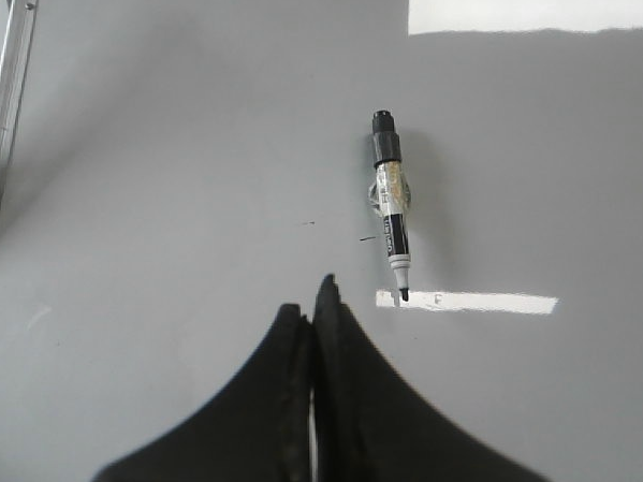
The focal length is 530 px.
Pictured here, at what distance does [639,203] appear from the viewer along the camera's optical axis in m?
0.387

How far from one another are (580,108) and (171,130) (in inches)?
12.21

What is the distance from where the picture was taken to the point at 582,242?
383 mm

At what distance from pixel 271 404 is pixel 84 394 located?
342 mm

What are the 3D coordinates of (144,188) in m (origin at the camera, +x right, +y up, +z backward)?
(-0.132, 0.039, -0.393)

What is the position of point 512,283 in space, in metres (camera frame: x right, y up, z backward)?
(0.135, -0.030, -0.379)

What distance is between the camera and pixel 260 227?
0.388m

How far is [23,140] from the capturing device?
15.70 inches

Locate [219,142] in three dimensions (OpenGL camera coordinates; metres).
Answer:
(-0.078, 0.075, -0.400)

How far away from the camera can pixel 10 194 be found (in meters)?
0.391

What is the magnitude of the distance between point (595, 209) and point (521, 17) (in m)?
0.161

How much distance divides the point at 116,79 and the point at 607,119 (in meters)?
0.375

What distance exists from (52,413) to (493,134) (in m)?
0.370

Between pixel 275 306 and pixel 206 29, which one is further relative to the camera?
pixel 206 29

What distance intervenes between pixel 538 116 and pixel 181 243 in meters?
0.283

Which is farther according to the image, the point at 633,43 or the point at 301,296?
the point at 633,43

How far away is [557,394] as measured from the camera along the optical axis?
365 millimetres

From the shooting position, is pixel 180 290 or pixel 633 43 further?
pixel 633 43

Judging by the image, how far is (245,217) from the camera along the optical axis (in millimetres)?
389

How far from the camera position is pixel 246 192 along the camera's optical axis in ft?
1.288

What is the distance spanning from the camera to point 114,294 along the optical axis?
37.8cm
